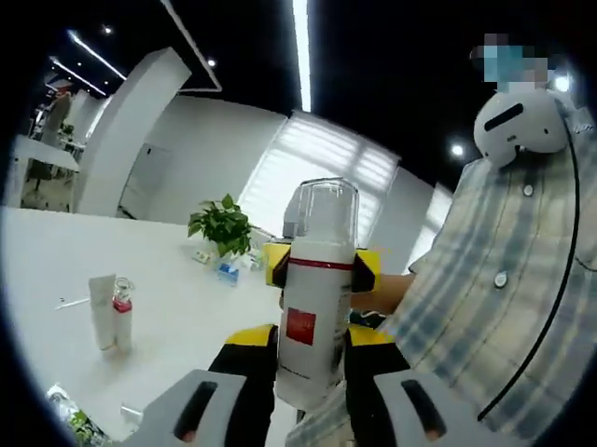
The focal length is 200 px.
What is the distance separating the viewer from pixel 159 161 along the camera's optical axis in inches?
90.68

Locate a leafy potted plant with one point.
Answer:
(221, 224)

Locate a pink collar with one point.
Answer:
(123, 308)

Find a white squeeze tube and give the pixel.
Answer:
(101, 311)

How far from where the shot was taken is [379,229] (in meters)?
2.42

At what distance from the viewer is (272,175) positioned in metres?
2.41

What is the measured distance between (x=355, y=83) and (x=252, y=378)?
2563 mm

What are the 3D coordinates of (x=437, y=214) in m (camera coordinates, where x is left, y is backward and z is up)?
(-1.886, -2.403, 0.305)

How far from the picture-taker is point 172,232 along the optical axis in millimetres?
1065

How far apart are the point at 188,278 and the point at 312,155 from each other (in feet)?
7.18

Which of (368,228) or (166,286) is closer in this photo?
(166,286)

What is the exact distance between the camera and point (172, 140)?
2337 mm

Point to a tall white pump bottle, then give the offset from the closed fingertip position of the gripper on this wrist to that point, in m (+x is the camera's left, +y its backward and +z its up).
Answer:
[312,307], offset (-0.005, 0.039, 0.018)

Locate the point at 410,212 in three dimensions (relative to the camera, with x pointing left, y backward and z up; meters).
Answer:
(-1.422, -2.426, 0.314)

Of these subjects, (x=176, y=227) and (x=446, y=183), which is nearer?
(x=176, y=227)

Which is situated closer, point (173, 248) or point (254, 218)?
point (173, 248)

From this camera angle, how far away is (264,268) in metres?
1.32

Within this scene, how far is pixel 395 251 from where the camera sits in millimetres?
2418

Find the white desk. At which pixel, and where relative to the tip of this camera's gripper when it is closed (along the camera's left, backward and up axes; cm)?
[187,307], offset (37.3, -37.9, -17.6)

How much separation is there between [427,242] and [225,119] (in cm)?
344.8

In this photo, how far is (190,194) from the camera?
235.6cm

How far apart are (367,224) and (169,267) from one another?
2227mm
